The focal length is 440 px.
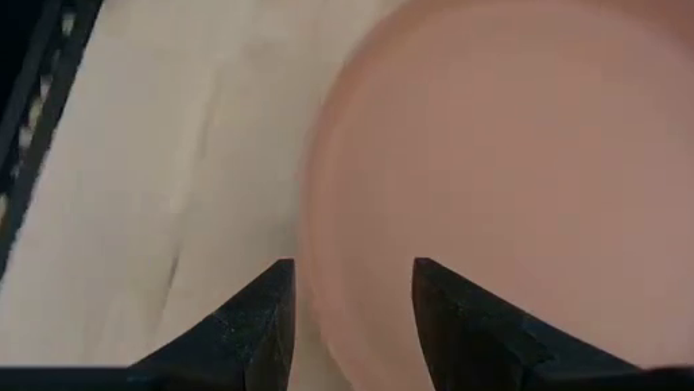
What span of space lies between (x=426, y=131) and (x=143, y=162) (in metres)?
0.10

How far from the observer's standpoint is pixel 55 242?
144mm

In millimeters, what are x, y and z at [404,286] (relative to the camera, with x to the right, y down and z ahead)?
(20, 32, 154)

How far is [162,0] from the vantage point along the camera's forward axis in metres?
0.16

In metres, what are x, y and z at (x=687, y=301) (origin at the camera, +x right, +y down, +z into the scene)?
(0.122, 0.038, 0.164)

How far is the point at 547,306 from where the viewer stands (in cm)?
15.8

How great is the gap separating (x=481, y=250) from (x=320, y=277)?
0.06 meters

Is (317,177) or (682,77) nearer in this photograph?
(317,177)

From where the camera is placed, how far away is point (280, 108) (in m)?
0.16

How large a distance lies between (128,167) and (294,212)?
0.201 feet

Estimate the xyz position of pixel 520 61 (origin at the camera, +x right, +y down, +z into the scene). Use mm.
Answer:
(66, -51, 172)

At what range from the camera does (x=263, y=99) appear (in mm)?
159

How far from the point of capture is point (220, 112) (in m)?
0.16

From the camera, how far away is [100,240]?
0.15m

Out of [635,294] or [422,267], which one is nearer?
[422,267]

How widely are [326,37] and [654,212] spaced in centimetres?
13.8

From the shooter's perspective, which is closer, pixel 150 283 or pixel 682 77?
pixel 150 283

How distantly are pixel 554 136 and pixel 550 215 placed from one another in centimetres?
3.0

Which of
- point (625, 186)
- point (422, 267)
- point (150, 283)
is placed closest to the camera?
point (422, 267)

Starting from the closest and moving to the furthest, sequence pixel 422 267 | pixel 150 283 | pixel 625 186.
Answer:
pixel 422 267 < pixel 150 283 < pixel 625 186

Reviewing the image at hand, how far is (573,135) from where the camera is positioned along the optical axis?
17.0 centimetres

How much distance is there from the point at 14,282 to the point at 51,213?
0.03 m

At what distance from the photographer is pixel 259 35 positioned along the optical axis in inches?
6.42
